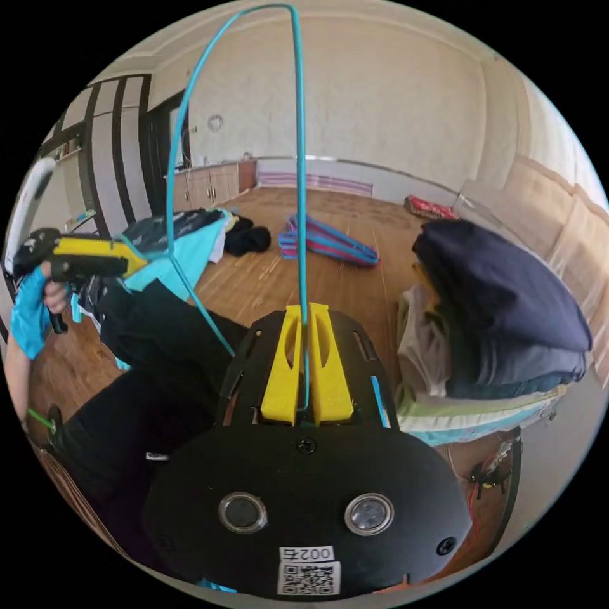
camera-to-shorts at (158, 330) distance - 31.8 cm.
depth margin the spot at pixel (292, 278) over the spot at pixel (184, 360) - 26.7 cm.
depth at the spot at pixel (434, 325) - 26.5 cm.
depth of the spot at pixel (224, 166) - 155.4 cm.
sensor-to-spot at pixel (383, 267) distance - 67.3 cm.
